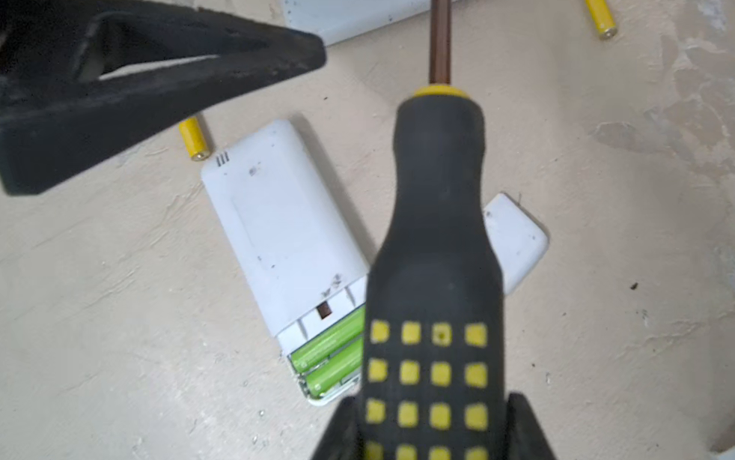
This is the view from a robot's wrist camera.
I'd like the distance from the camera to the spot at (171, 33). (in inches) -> 6.1
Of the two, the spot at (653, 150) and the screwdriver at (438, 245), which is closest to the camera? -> screwdriver at (438, 245)
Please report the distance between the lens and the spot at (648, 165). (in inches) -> 9.6
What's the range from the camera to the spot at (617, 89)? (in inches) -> 9.9
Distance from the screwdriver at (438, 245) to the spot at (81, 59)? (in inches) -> 4.3
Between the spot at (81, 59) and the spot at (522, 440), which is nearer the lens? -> spot at (522, 440)
